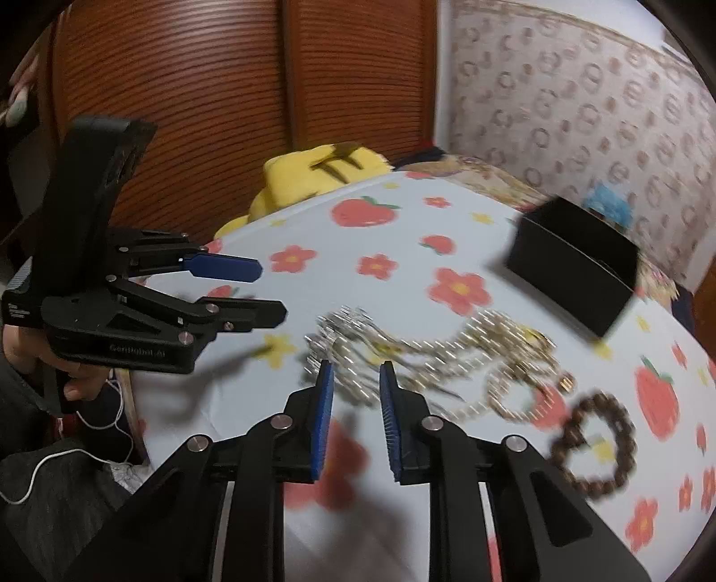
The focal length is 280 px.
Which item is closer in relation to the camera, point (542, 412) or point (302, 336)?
point (542, 412)

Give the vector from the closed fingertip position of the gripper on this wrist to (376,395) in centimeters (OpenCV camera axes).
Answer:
(1.1, 1.9, 2.8)

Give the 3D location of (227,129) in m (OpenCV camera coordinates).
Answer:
(-0.376, -0.503, 0.620)

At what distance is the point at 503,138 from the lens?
1.587 meters

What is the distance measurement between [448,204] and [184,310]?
331mm

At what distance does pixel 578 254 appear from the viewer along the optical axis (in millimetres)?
165

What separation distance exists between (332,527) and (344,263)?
20.8cm

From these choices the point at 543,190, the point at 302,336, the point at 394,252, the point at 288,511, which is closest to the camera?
the point at 288,511

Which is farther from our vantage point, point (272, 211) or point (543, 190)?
point (543, 190)

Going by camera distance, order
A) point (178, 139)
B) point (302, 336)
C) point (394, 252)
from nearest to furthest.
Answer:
1. point (302, 336)
2. point (394, 252)
3. point (178, 139)

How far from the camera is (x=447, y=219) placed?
0.306 m

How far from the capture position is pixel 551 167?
142.5 centimetres

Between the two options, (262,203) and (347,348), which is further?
(262,203)

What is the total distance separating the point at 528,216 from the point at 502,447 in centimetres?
23.0

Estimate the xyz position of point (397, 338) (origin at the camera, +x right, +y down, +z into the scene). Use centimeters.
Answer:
(2.8, 2.5, 18.8)

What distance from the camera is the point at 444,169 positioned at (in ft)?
3.529

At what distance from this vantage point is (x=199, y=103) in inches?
20.21

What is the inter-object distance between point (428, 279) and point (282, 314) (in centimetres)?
12.8

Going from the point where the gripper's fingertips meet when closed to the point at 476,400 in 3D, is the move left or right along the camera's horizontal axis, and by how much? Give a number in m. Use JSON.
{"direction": "right", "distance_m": 0.072}

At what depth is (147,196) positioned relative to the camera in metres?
0.557

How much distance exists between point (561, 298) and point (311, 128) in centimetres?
86.7

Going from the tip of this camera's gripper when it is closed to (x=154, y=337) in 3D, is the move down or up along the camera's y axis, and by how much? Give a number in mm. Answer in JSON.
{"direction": "up", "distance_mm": 22}

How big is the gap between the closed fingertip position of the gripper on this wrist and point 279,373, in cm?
6.6

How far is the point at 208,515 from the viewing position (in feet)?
0.150

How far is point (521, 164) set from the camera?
1.605 meters

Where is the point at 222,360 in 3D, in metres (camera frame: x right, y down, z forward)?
(-0.095, 0.041, 0.176)

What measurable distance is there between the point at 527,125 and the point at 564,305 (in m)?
2.018
